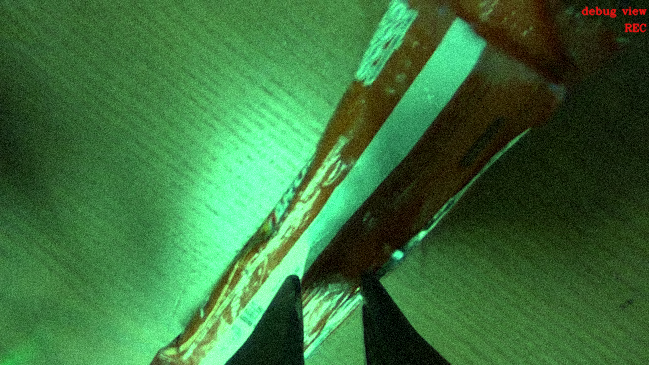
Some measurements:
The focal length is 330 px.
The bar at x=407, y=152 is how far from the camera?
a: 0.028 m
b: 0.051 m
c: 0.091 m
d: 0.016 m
c: 0.091 m
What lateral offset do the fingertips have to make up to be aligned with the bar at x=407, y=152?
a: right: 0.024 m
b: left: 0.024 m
a: right: 0.024 m
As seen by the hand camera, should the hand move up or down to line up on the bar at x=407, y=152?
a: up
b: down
a: up
